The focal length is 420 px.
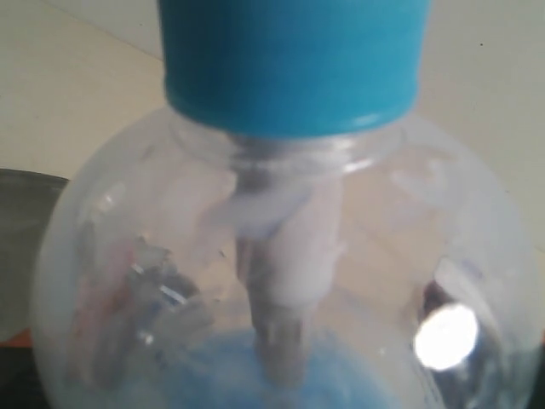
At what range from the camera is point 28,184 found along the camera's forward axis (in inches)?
11.74

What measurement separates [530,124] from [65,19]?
60.7cm

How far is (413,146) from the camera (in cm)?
45.6

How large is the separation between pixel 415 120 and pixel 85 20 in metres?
0.49

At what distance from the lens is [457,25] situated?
1.325ft

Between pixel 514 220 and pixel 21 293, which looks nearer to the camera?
pixel 21 293

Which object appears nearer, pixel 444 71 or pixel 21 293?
pixel 21 293

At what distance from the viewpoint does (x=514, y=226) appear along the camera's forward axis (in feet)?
1.48

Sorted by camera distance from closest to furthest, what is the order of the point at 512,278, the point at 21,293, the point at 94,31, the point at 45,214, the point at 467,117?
the point at 21,293 → the point at 45,214 → the point at 512,278 → the point at 467,117 → the point at 94,31

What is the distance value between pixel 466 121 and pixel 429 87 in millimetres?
51

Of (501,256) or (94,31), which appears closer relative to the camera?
(501,256)

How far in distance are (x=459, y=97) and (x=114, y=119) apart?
0.35 meters

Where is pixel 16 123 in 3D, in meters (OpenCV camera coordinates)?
(-0.227, -0.058, 0.378)

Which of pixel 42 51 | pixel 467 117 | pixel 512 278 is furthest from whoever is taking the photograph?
pixel 42 51

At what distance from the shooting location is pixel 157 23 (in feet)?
1.85

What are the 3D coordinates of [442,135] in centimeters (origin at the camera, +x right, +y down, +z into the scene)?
(18.3, -5.7, 45.3)

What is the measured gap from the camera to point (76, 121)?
1.337 ft

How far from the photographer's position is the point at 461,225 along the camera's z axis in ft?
1.36

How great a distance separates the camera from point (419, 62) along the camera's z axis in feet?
1.42

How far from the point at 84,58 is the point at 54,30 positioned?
88mm

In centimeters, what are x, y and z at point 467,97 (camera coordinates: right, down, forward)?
(19.8, -9.1, 42.6)

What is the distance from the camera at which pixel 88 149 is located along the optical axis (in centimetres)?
37.7

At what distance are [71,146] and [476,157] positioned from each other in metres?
0.40
